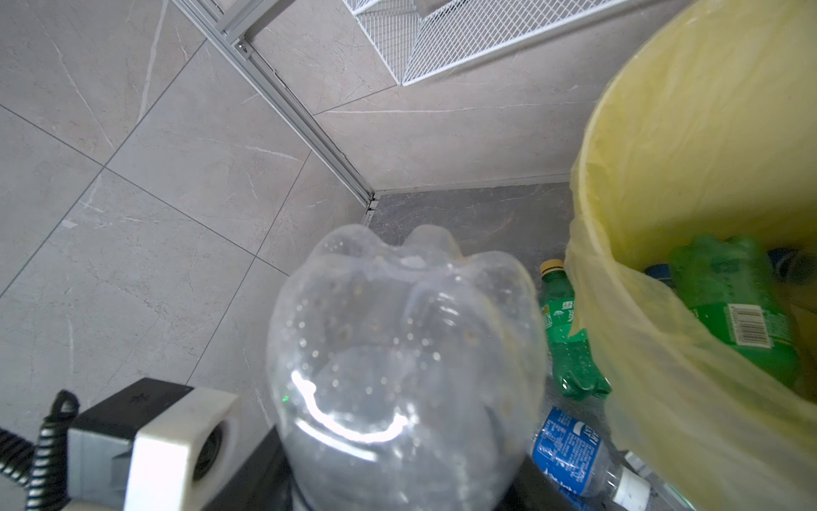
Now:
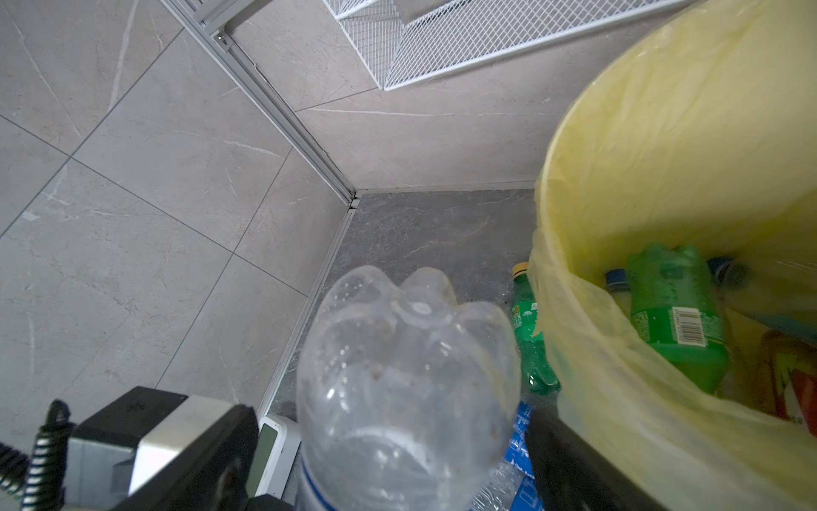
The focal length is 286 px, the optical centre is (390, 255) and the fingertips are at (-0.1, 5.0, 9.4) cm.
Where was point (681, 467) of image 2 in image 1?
[774, 488]
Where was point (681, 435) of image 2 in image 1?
[770, 449]
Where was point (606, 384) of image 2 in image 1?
[669, 388]
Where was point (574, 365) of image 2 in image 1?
[627, 365]
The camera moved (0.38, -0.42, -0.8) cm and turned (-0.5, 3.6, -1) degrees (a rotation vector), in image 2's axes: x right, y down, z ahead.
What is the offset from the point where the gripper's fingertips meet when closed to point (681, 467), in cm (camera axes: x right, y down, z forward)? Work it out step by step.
Same point in image 1: (774, 488)
Lens distortion: small
Without the rotation = (774, 488) rotated by (0.5, -3.6, 1) degrees = (722, 473)
Disparity in x = 722 - 681 = 41 px
Pixels from centre = 722 - 390 = 332 px
Depth = (focal length * move right - pixels from centre * move ahead) / disparity = (286 * 0.38 - 332 * (-0.8)) / 41 = (108.68 - (-265.6)) / 41 = 374.28 / 41 = 9.1 cm
Right of the camera ~ 9.3 cm
Down from the camera ~ 6.3 cm
From the fingertips = (right, down, depth) - fingertips = (9.3, 6.3, 9.1) - (-0.1, 5.0, 9.4) = (9.4, 1.3, -0.3) cm
Between the fingers? no
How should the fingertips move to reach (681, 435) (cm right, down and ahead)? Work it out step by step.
Same point in image 1: (770, 449)
Lens distortion: small
Without the rotation = (770, 449) rotated by (0.5, -3.6, 1) degrees = (719, 437)
Disparity in x = 719 - 681 = 38 px
Pixels from centre = 719 - 390 = 329 px
Depth = (focal length * move right - pixels from centre * move ahead) / disparity = (286 * 0.38 - 329 * (-0.8)) / 38 = (108.68 - (-263.2)) / 38 = 371.88 / 38 = 9.8 cm
Right of the camera ~ 10.0 cm
Down from the camera ~ 5.8 cm
From the fingertips = (right, down, depth) - fingertips = (10.0, 5.8, 9.8) - (-0.1, 5.0, 9.4) = (10.1, 0.8, 0.4) cm
Between the fingers? no
